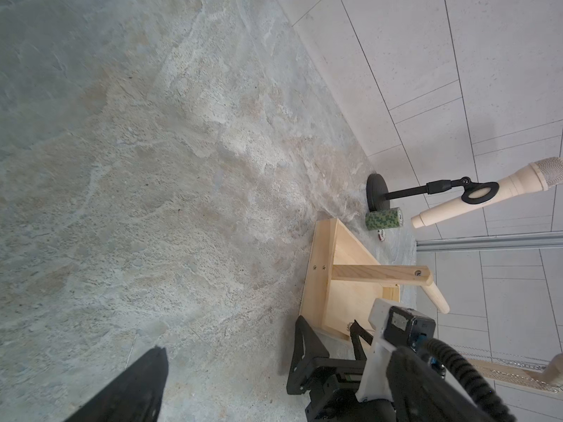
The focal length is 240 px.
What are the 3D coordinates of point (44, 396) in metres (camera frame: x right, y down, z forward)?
(-0.140, 0.102, 0.132)

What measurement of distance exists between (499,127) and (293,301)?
20.96 inches

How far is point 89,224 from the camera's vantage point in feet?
0.528

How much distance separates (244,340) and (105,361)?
0.123 metres

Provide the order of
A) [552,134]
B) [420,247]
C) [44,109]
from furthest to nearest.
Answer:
1. [420,247]
2. [552,134]
3. [44,109]

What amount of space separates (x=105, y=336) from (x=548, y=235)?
1.009 m

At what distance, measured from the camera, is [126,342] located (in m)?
0.166

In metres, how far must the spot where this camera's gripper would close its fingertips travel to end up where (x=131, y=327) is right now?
0.136

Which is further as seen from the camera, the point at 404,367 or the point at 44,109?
the point at 44,109

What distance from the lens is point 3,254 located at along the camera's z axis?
0.130m

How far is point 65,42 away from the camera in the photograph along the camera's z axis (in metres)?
0.167

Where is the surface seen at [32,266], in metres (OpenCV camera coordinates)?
(-0.149, 0.031, 0.137)

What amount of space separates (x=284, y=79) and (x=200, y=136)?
0.593ft

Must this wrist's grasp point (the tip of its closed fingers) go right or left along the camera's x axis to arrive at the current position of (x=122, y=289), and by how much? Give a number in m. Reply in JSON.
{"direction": "left", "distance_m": 0.115}

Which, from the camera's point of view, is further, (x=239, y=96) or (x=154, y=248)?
(x=239, y=96)

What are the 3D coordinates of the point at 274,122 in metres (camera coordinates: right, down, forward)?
(-0.009, -0.111, 0.325)

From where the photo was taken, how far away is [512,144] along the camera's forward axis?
0.505 metres

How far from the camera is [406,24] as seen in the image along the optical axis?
0.410 meters

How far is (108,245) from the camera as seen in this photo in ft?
0.549

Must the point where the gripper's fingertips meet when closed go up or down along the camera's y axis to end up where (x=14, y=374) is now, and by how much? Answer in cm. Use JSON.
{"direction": "down", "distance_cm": 3.1}

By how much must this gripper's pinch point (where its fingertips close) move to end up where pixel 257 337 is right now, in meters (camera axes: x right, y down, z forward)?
(-0.025, 0.076, 0.162)

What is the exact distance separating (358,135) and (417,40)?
177 mm

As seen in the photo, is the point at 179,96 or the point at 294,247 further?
the point at 294,247

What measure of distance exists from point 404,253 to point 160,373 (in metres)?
0.740

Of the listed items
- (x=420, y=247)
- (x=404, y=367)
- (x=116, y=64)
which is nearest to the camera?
(x=404, y=367)

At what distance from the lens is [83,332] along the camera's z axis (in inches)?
5.89

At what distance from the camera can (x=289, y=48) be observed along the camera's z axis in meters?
0.373
